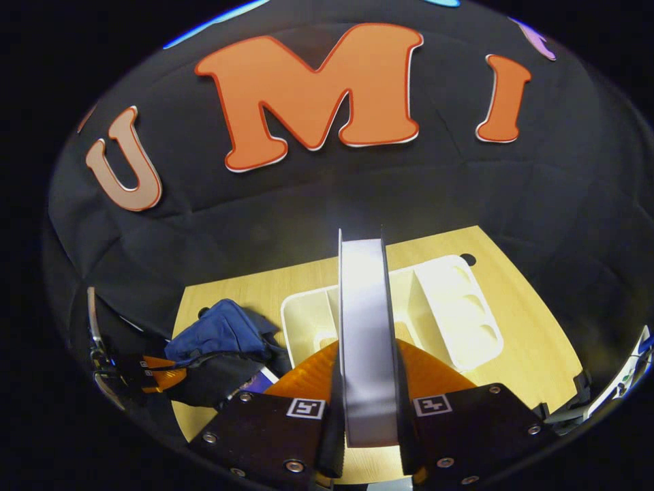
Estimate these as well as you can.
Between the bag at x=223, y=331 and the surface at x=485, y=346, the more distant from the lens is the bag at x=223, y=331.
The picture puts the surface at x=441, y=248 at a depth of 51.2 cm.
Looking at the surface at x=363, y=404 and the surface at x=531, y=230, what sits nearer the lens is the surface at x=363, y=404.
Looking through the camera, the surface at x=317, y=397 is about 7.5 cm away.
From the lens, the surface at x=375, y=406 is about 7.9 cm away.
